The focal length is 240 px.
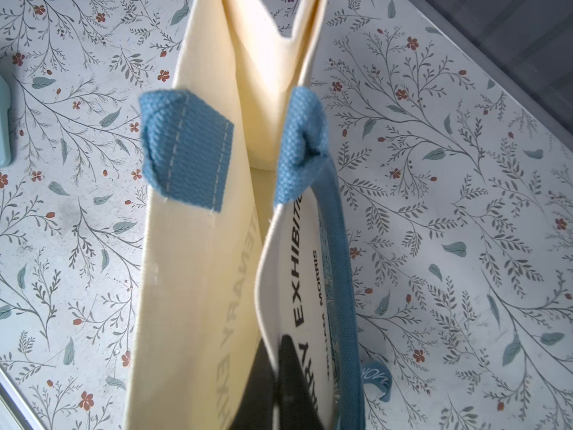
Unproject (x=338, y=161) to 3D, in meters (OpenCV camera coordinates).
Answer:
(0.068, -0.068, 0.324)

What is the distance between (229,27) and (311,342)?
0.394 ft

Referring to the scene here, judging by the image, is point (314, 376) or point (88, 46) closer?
point (314, 376)

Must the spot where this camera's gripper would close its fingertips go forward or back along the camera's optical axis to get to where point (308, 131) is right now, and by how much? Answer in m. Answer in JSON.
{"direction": "back", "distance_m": 0.018}

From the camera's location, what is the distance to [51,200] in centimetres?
30.4

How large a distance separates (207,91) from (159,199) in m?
0.040

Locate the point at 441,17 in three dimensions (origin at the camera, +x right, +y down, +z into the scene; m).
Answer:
(0.224, -0.267, 0.352)

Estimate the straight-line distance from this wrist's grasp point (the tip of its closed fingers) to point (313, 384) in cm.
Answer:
2.7

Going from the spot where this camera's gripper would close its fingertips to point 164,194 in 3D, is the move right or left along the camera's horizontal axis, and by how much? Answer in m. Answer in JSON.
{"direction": "left", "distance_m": 0.033}

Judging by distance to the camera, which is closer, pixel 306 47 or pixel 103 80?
pixel 306 47

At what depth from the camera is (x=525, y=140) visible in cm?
33.8

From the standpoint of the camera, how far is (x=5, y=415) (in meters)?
0.278

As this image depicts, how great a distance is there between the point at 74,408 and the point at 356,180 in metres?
0.433

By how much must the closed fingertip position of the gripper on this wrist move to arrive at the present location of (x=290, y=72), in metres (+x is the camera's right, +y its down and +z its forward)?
(0.004, -0.103, 0.002)

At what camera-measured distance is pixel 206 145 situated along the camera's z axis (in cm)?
7.8

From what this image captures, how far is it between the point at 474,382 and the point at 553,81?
39.6 centimetres

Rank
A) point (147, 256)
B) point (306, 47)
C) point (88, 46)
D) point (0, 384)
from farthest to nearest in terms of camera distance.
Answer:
1. point (88, 46)
2. point (0, 384)
3. point (306, 47)
4. point (147, 256)

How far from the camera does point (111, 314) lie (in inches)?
11.57

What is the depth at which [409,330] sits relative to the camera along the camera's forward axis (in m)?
0.307

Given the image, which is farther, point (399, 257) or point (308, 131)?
point (399, 257)

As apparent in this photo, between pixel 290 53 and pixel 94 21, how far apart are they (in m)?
0.417

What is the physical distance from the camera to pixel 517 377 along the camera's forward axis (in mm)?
306

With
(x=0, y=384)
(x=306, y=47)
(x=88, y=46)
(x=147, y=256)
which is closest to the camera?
(x=147, y=256)

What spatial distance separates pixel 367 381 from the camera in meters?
0.299

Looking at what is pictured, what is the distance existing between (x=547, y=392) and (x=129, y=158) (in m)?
0.590

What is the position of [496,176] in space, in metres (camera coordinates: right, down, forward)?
(0.281, -0.048, 0.331)

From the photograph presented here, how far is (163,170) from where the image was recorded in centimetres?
6.7
